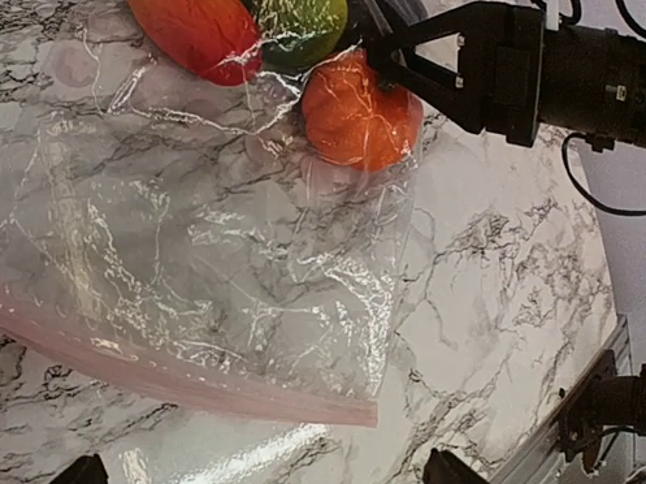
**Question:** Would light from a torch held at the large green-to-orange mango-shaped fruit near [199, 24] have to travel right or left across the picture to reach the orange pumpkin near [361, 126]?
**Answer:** Right.

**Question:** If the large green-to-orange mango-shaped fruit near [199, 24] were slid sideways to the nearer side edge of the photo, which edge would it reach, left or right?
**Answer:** Left.

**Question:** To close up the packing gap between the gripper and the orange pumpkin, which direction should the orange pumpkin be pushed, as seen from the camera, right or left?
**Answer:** Left.

